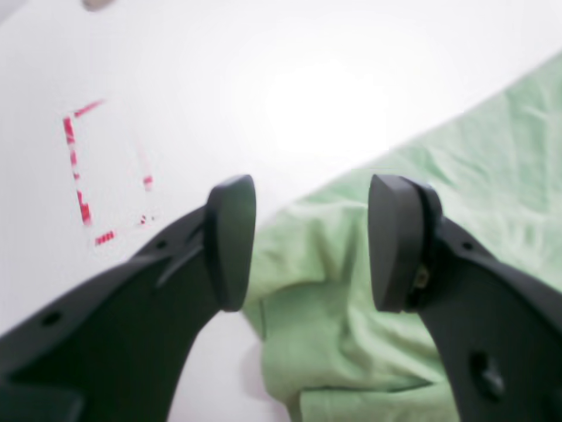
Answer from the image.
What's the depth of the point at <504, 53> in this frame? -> 21.3 centimeters or so.
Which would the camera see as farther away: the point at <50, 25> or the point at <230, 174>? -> The point at <50, 25> is the farther one.
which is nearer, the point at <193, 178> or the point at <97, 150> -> Pretty sure it's the point at <193, 178>.
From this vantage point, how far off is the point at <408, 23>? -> I'd estimate 24.7 centimeters.
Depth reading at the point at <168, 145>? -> Somewhere near 32.2 centimeters.
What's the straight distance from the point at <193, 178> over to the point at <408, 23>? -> About 22.6 centimeters.
